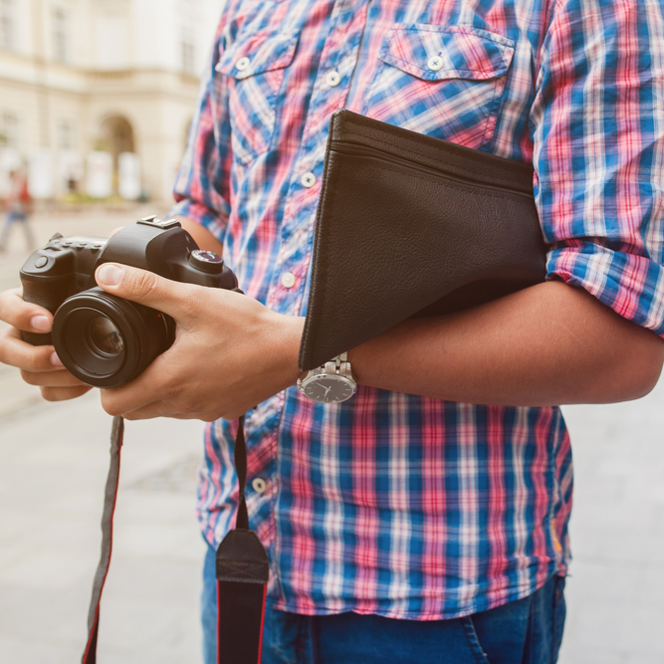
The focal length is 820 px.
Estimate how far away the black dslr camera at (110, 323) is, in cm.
89.0
